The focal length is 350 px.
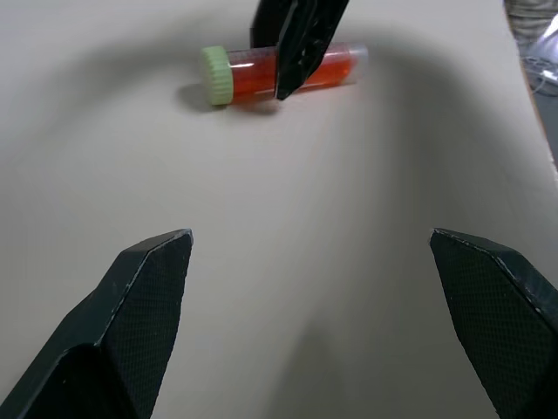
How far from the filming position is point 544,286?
65 mm

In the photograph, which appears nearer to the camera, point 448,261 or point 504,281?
point 504,281

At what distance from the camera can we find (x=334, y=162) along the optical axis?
19.1 cm

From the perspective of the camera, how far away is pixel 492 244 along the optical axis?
79 mm

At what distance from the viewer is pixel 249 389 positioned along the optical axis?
0.350ft

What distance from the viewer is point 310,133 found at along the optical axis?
20.7cm

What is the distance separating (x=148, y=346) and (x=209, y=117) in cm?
16.6

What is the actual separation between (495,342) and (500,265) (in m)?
0.016

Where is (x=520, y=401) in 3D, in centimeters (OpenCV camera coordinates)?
(4.5, 3.5, 6.3)

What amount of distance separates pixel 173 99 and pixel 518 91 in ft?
0.843

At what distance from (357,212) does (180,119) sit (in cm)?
12.0

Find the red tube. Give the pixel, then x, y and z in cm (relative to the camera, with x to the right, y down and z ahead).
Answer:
(254,73), at (-1.6, -8.5, 21.3)

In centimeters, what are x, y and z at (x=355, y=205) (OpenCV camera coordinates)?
(3.7, -0.3, 16.9)

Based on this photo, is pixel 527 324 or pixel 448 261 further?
pixel 448 261

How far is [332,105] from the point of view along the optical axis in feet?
0.753

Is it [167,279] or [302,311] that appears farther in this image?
[302,311]

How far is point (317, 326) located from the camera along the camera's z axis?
0.126 metres

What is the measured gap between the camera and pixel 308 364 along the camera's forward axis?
11.6 centimetres
